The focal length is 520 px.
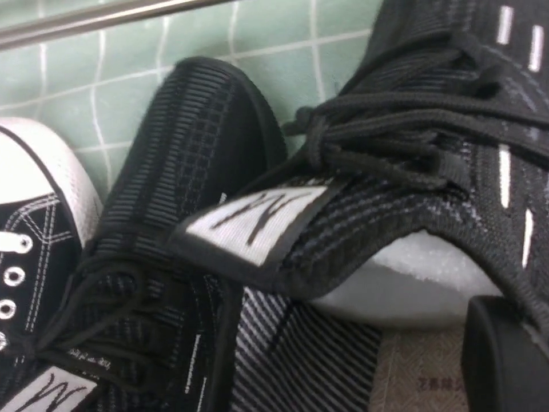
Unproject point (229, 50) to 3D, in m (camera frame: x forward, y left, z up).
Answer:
(0.316, 0.027, 0.094)

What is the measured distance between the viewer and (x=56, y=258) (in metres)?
0.306

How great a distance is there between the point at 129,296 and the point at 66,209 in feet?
0.325

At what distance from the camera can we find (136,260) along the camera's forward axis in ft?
0.811

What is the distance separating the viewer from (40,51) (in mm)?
371

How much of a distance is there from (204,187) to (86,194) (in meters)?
0.106

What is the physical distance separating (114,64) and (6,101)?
0.299 feet

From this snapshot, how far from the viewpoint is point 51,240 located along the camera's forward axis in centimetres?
30.6

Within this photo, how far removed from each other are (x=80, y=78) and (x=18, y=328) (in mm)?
164

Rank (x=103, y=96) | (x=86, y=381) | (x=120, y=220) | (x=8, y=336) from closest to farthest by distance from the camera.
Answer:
(x=86, y=381) → (x=120, y=220) → (x=8, y=336) → (x=103, y=96)

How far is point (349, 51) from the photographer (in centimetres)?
28.8

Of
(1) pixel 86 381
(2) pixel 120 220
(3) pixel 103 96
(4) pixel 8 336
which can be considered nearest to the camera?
(1) pixel 86 381

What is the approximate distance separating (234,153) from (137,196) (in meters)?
0.053

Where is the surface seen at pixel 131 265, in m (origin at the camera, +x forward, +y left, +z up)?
(0.245, 0.066, -0.028)

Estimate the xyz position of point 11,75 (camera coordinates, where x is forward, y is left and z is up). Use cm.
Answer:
(37.9, 18.4, 9.1)

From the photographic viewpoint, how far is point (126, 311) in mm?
237

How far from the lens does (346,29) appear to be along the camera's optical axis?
289mm

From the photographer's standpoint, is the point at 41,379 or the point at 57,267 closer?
the point at 41,379

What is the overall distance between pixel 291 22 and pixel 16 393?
0.233 metres

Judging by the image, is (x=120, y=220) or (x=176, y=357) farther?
(x=120, y=220)

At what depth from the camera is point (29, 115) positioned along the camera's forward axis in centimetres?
37.0

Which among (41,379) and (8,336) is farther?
(8,336)

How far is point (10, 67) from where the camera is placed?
1.248 ft
